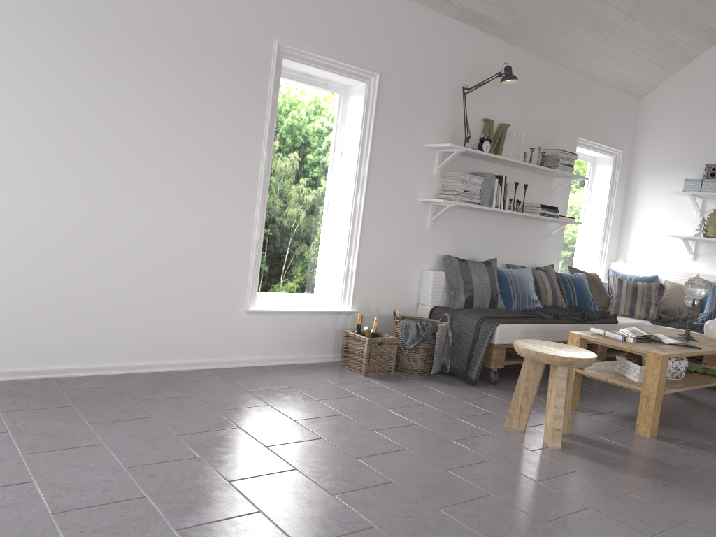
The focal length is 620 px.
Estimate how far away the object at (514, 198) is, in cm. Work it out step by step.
Opposite edges: (516, 182), (512, 210)
Actual size ~ 24.7 cm
Size in pixels = sqrt((516 - 512)**2 + (210 - 182)**2) = 28 px
Distance = focal length * actual size / size in pixels = 620 * 24.7 / 28 = 546.9 cm
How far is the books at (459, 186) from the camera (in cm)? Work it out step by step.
Opposite edges: (441, 184), (481, 187)
Actual size ~ 31.4 cm
Size in pixels = sqrt((481 - 441)**2 + (187 - 184)**2) = 40 px
Distance = focal length * actual size / size in pixels = 620 * 31.4 / 40 = 486.7 cm
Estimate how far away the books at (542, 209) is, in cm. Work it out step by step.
Opposite edges: (522, 208), (558, 209)
Actual size ~ 32.2 cm
Size in pixels = sqrt((558 - 522)**2 + (209 - 208)**2) = 36 px
Distance = focal length * actual size / size in pixels = 620 * 32.2 / 36 = 554.6 cm
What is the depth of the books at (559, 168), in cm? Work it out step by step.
Opposite edges: (544, 166), (572, 172)
Actual size ~ 26.3 cm
Size in pixels = sqrt((572 - 544)**2 + (172 - 166)**2) = 29 px
Distance = focal length * actual size / size in pixels = 620 * 26.3 / 29 = 562.3 cm
